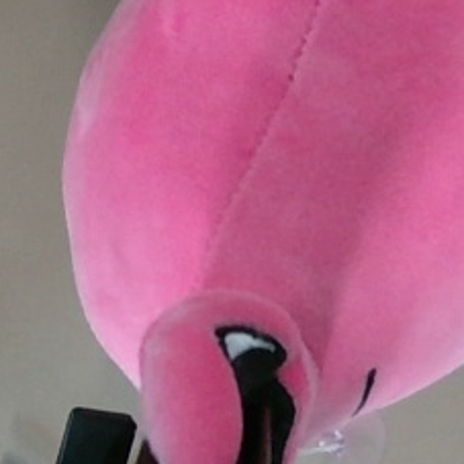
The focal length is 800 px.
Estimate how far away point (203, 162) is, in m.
0.18
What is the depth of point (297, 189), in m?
0.18
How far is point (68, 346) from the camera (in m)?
0.85
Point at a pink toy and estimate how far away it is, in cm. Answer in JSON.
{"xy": [328, 142], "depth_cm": 18.1}
